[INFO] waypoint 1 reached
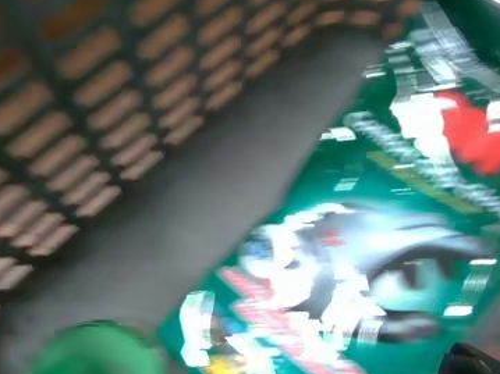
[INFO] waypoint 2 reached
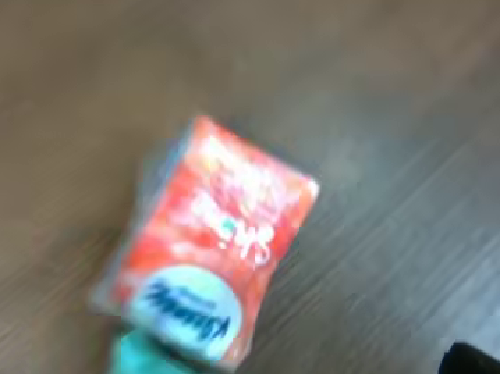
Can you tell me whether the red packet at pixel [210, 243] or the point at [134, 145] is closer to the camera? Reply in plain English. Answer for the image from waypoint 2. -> The red packet at pixel [210, 243] is nearer the lens.
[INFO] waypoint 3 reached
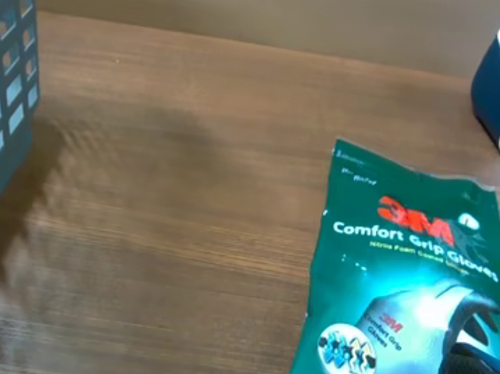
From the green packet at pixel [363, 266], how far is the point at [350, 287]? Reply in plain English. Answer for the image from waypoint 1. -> That's roughly 1.4cm.
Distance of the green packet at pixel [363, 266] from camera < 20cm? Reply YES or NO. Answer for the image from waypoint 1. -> NO.
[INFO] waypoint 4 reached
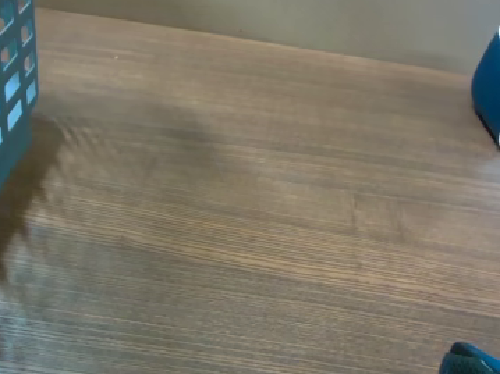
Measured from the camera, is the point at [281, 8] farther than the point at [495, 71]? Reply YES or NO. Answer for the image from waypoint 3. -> YES.
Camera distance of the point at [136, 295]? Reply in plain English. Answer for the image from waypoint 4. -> Its depth is about 27.2cm.
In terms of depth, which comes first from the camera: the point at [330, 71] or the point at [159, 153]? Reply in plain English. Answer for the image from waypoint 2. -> The point at [159, 153], it seems.
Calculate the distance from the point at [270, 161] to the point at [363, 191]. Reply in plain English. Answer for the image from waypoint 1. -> Around 7.0cm.
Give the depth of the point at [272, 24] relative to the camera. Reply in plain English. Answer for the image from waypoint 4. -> The camera is 58.4cm from the point at [272, 24].
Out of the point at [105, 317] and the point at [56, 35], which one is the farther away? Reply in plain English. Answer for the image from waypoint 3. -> That would be the point at [56, 35].
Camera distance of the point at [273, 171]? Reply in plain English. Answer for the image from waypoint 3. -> It's 39.2cm away.
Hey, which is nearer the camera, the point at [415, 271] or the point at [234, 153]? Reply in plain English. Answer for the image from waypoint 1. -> That's the point at [415, 271].
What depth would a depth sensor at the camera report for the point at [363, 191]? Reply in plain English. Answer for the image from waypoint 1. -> Roughly 27.4cm.
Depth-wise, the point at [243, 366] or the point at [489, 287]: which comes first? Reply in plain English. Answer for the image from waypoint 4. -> The point at [243, 366], by the look of it.
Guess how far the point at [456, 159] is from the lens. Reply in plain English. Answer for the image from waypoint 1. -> Close to 27.4cm.
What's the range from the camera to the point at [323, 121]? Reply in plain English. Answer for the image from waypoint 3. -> Roughly 46.8cm.
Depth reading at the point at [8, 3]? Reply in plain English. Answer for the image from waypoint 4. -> It's 27.0cm away.
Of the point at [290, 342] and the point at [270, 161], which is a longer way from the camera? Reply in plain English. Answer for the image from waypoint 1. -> The point at [270, 161] is further.
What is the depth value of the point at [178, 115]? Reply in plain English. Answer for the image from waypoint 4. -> The point at [178, 115] sits about 43.1cm away.
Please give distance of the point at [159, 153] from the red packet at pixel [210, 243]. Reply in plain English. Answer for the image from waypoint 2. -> About 5.3cm, straight-line.
